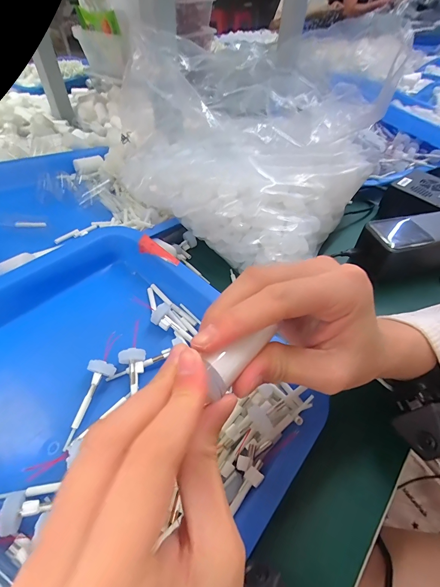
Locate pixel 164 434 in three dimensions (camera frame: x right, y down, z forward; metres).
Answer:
(-0.018, 0.045, 0.094)

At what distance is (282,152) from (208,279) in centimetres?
16.0

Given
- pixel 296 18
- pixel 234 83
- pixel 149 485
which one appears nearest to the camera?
pixel 149 485

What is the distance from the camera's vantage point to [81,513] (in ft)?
0.279

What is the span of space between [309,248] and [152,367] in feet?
0.664

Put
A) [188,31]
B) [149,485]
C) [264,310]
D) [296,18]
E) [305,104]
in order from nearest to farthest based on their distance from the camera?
[149,485] → [264,310] → [305,104] → [296,18] → [188,31]

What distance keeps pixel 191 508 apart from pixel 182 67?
435 millimetres

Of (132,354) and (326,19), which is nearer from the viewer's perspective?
(132,354)

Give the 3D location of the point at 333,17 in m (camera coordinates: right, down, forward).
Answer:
(0.478, -1.164, 1.246)

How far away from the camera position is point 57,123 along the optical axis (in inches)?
23.18

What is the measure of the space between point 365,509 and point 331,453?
37 mm

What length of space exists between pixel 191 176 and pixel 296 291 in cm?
24.9

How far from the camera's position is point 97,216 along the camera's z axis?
377 millimetres

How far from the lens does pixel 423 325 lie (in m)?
0.202

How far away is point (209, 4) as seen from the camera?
684 mm

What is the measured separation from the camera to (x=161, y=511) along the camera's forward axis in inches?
3.22

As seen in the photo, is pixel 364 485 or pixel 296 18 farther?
pixel 296 18

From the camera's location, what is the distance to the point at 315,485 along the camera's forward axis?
7.95 inches

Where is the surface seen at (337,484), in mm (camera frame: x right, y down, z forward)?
(81, 131, 204)

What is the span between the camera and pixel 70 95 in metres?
0.733

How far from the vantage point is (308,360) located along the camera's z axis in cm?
14.7

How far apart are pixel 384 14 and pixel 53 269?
1928 mm

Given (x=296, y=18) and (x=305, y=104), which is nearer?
(x=305, y=104)
